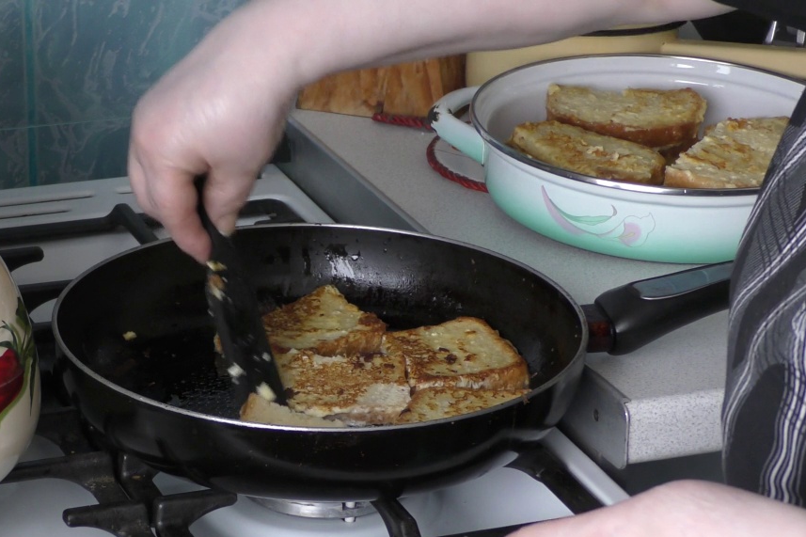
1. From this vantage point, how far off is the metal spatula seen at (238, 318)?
Around 38 inches.
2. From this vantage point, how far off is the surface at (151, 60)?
Around 52 inches.
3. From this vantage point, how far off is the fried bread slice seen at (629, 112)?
Around 48 inches.
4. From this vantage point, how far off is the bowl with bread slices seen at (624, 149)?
Around 46 inches.
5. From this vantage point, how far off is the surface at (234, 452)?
Around 34 inches.
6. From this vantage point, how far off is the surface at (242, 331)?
Around 38 inches.
